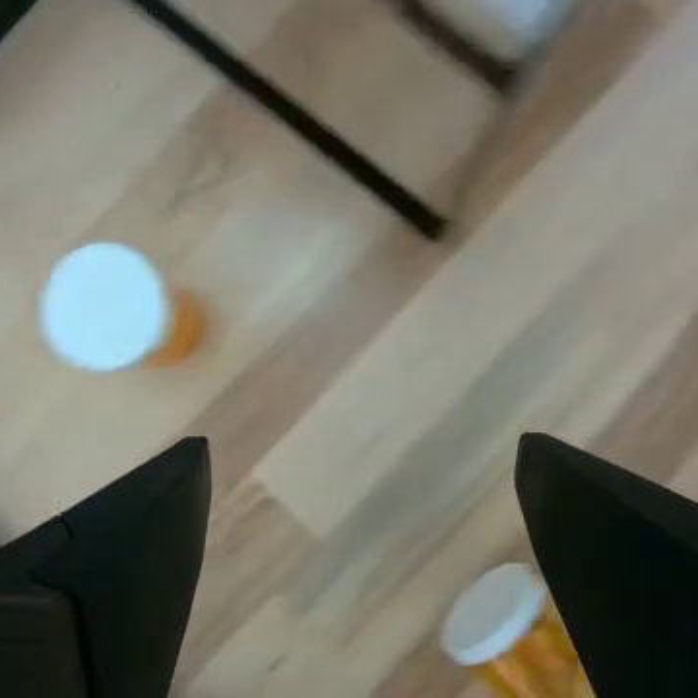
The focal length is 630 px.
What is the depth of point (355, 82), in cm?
28.6
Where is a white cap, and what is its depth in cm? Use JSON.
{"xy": [107, 299], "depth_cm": 22.5}
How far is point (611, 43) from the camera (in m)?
0.277
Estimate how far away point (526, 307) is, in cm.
27.5
